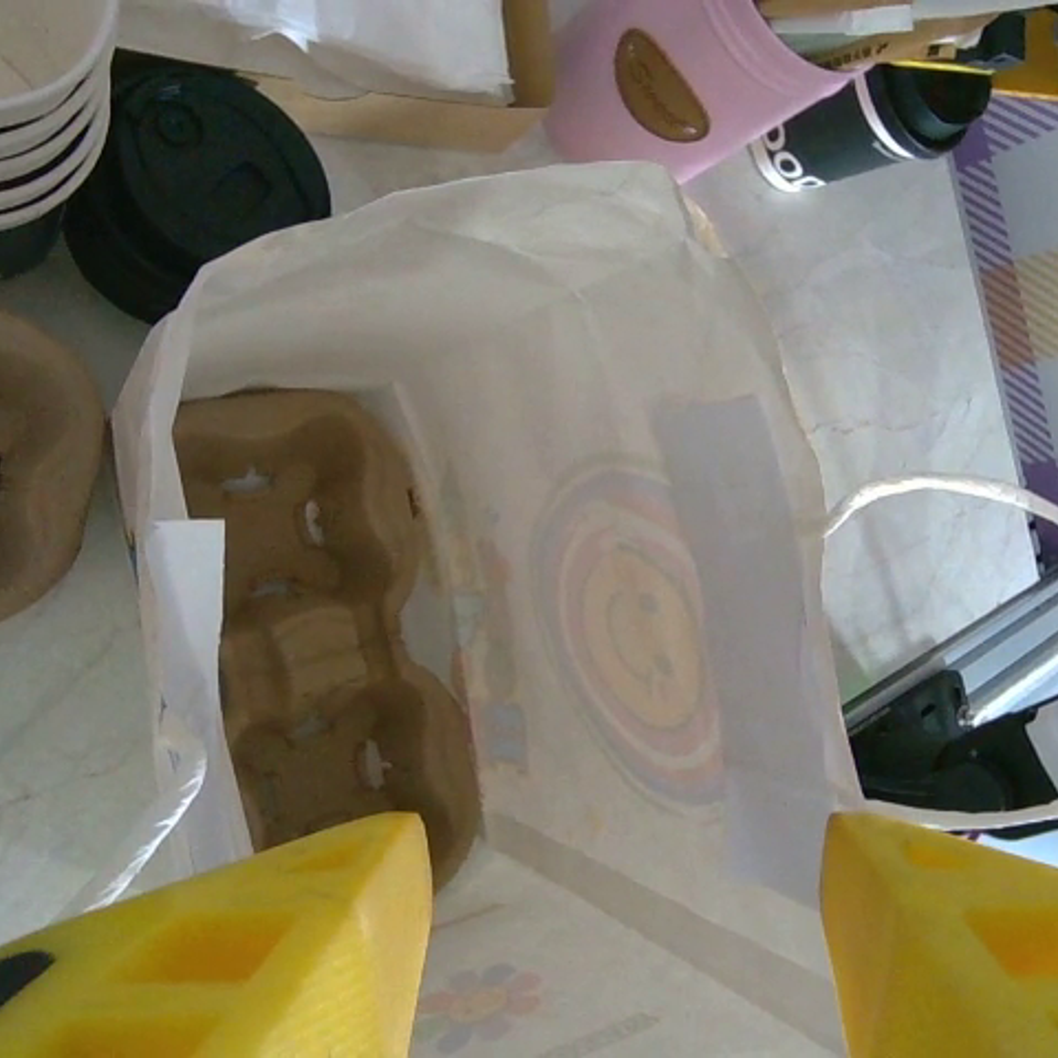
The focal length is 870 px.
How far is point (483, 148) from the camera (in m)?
0.445
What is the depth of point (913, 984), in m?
0.067
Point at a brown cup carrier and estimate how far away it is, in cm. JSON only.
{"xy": [16, 419], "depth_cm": 30.0}
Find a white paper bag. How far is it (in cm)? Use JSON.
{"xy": [569, 364], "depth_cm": 25.4}
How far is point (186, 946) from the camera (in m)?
0.069
